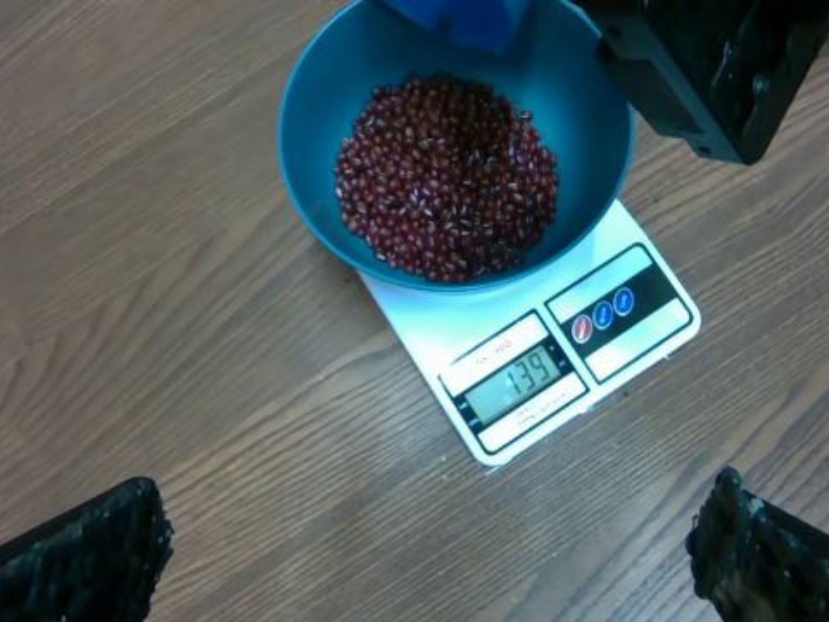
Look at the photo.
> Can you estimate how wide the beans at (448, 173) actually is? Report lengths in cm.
roughly 12.1 centimeters
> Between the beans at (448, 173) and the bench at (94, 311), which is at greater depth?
the bench
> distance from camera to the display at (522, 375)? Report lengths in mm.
roughly 316 millimeters
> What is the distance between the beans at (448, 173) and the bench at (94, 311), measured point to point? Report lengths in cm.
roughly 24.9 centimeters
